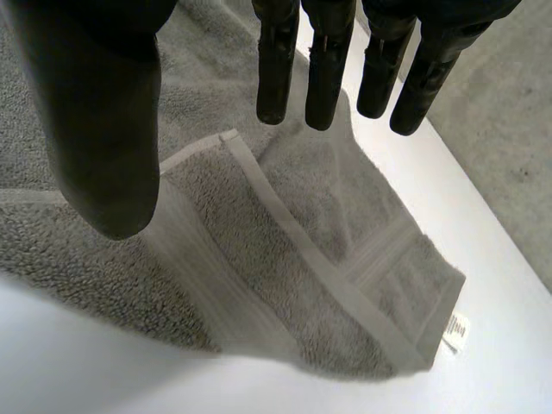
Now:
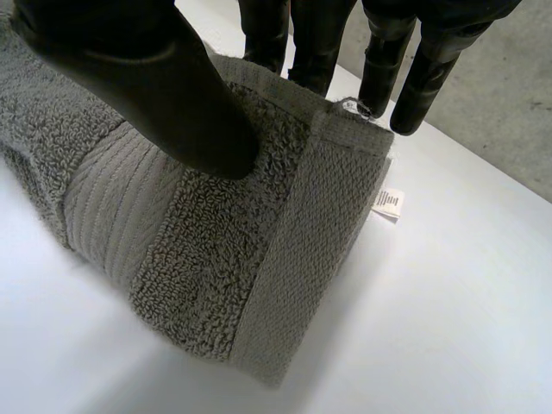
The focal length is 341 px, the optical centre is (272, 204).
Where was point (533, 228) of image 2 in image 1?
out of view
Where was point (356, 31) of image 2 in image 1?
[479, 124]
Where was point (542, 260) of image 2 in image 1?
out of view
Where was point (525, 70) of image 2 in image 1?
out of view
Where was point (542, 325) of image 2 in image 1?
out of view
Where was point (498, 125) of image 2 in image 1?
out of view
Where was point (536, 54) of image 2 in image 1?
out of view
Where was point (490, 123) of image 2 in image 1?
out of view
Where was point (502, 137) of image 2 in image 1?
out of view
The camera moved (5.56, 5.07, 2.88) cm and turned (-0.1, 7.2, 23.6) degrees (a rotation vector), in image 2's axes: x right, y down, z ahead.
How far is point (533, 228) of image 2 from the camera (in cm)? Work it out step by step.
In image 1: out of view, so can't triangulate
Depth ≈ 41.3 cm
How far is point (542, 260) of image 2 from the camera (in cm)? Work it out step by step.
In image 1: out of view, so can't triangulate
Depth ≈ 35.3 cm
